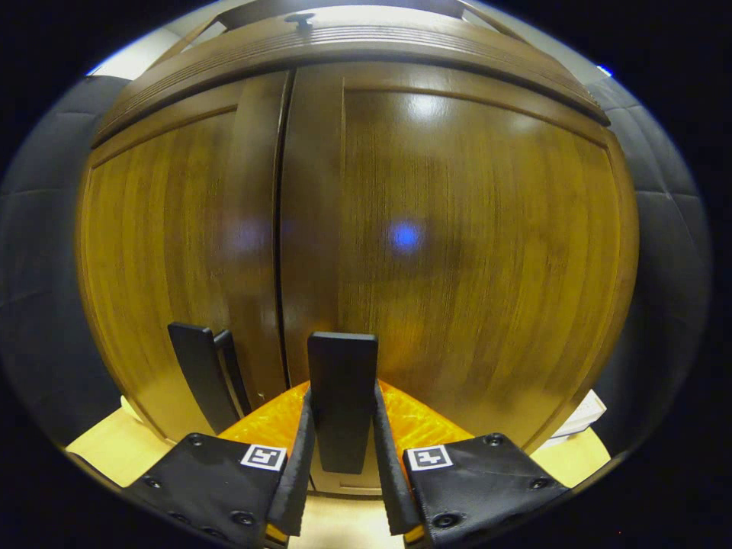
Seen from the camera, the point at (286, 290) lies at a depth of 128 millimeters.
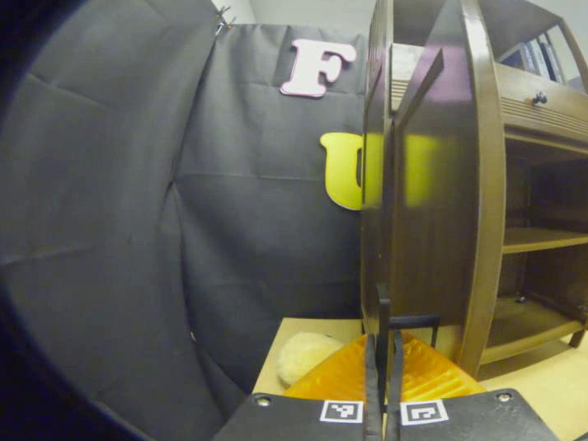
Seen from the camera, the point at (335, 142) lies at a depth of 773 millimeters.
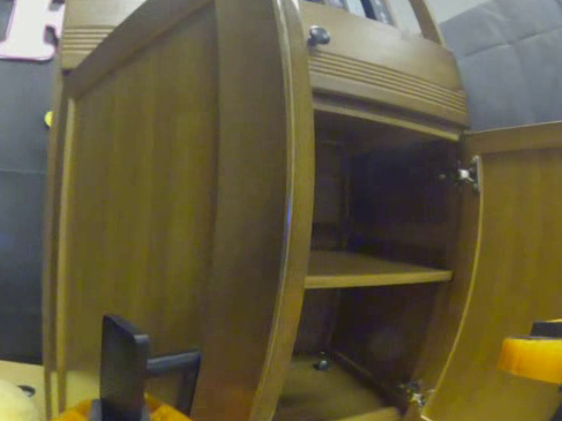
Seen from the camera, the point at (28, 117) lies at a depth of 631 millimeters.
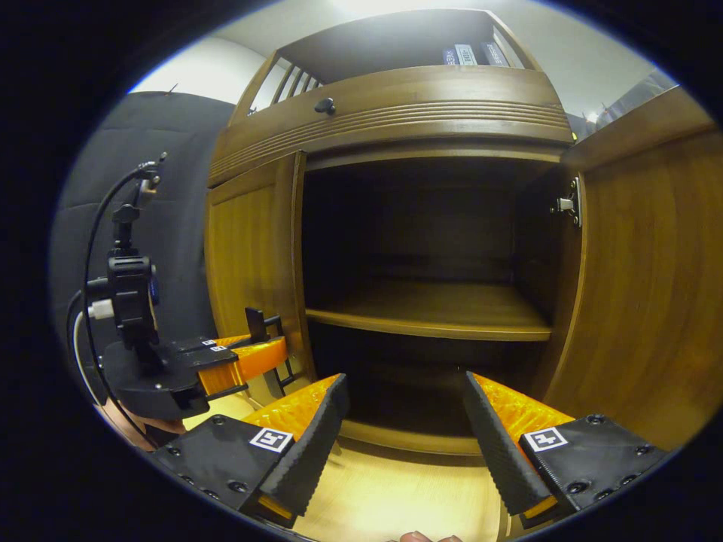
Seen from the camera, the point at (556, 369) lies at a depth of 164 millimeters.
